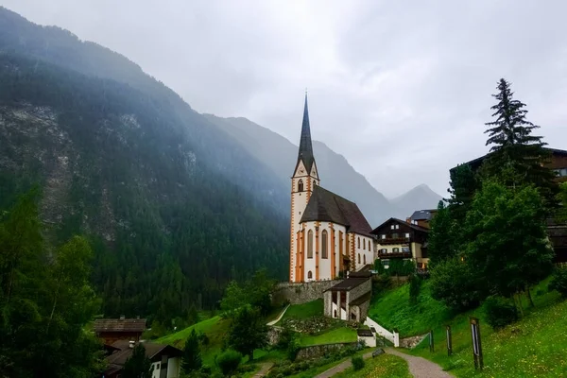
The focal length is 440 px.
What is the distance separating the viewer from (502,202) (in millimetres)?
26078

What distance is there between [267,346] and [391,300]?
1455cm

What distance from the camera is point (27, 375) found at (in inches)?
1027

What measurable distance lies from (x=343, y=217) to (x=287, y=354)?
33.8 m

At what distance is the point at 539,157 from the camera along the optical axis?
3800cm

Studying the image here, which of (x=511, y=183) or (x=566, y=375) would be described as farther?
(x=511, y=183)

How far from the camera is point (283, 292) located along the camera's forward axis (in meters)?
60.2

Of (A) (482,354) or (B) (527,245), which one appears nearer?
(A) (482,354)

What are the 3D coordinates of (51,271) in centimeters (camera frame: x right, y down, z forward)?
(-1548, 552, 2920)

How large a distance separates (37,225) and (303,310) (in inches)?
1410

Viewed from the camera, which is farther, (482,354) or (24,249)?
(24,249)

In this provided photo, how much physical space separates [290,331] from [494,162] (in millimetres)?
26623

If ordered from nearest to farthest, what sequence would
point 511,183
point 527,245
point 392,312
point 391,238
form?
point 527,245, point 511,183, point 392,312, point 391,238

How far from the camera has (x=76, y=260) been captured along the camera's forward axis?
29688mm

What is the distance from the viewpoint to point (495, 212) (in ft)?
86.7

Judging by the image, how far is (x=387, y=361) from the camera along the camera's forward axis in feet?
88.7

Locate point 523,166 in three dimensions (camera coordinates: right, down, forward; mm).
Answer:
(19895, -1844, 36344)

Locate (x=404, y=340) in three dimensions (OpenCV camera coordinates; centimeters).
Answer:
(1013, 1265, 3650)

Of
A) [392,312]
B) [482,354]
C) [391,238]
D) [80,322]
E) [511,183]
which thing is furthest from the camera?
[391,238]

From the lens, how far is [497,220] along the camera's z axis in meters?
25.8

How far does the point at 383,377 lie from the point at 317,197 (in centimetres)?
4773

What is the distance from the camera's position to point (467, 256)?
92.5 ft

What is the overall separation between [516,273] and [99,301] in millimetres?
27629
